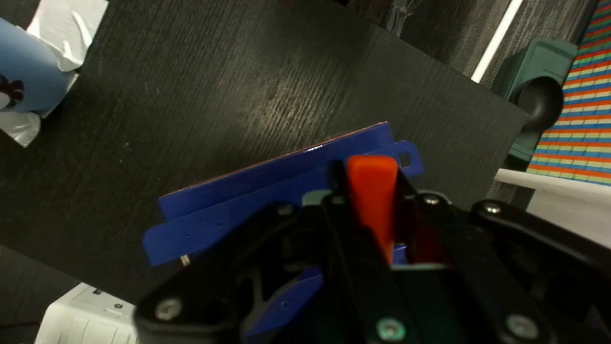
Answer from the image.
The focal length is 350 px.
### What's the camera's distance to pixel (73, 255)?
(1) 5.1 centimetres
(2) 33.2 centimetres
(3) 9.6 centimetres
(4) 17.8 centimetres
(2)

### How far away does pixel (401, 93) sit from the point where this was shot?
(1) 15.8 centimetres
(2) 7.4 centimetres
(3) 33.7 centimetres
(3)

### What's the depth of pixel (59, 126) in this frame?
(1) 22.9 centimetres
(2) 32.8 centimetres
(2)

### Kindly provide the distance between pixel (73, 255) and pixel (390, 52).
(1) 22.7 centimetres
(2) 35.7 centimetres
(2)

